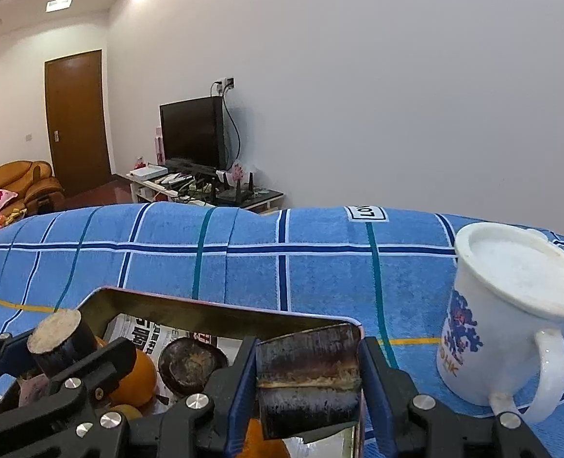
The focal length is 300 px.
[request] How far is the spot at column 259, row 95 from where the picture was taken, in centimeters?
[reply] 151.2 centimeters
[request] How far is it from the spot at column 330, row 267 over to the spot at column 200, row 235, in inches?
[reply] 4.8 inches
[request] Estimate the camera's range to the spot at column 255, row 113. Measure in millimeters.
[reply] 1577 millimeters
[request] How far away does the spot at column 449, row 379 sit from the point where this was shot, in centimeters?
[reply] 15.7 centimeters
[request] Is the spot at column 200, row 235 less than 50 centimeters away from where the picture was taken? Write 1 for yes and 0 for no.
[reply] 1
